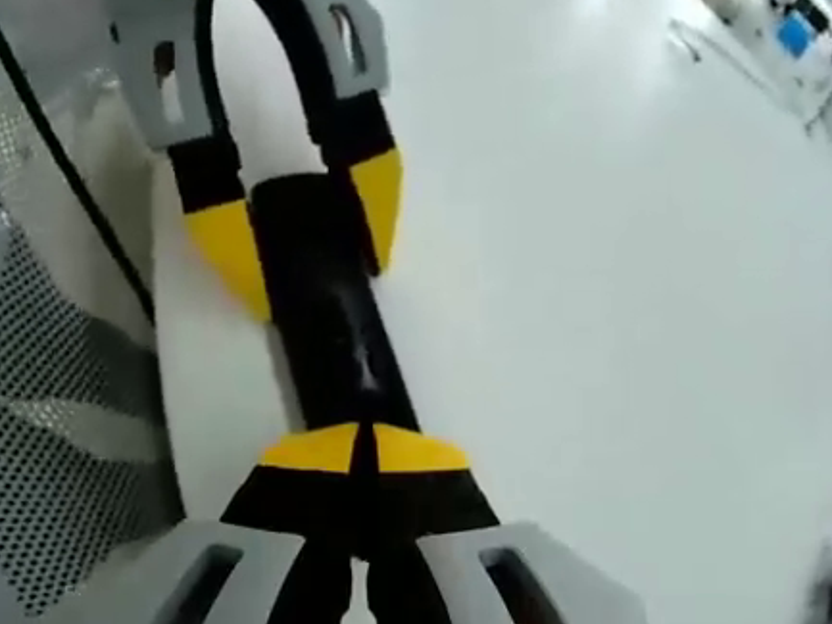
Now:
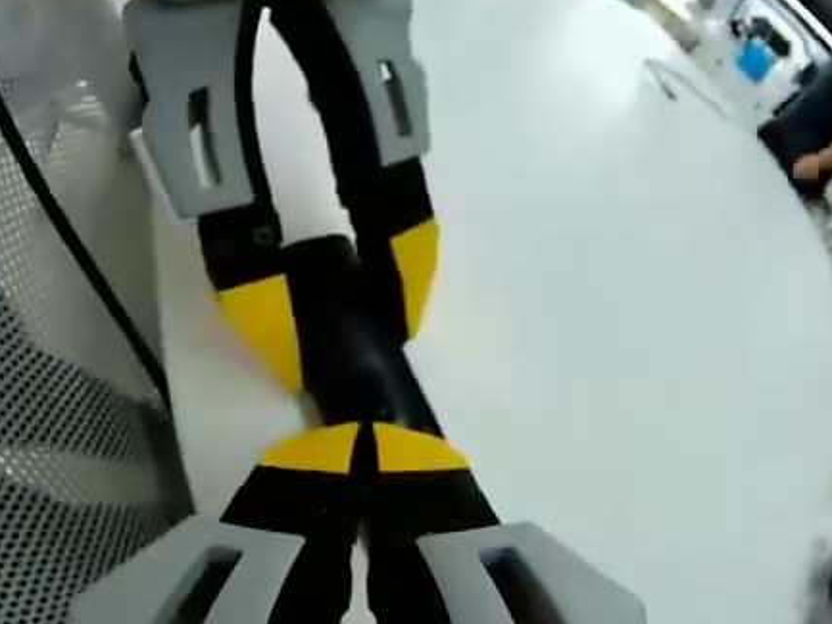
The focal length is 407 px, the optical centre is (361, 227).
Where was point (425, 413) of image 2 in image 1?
[390, 355]
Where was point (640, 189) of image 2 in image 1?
[654, 148]
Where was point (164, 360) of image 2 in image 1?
[151, 294]
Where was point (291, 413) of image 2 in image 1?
[258, 347]
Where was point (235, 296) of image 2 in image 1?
[201, 219]
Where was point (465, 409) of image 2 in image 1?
[437, 355]
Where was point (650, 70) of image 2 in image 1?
[675, 31]
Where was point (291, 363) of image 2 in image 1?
[256, 288]
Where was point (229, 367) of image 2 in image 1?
[208, 301]
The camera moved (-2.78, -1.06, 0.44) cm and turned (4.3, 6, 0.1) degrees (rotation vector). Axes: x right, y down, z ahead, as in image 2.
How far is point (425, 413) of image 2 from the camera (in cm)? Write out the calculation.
In image 1: (390, 355)
Lens distortion: too large to triangulate
Estimated depth ≈ 12.9 cm
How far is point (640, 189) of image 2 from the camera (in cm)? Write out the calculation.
In image 1: (654, 148)
Lens distortion: too large to triangulate
Estimated depth ≈ 27.2 cm
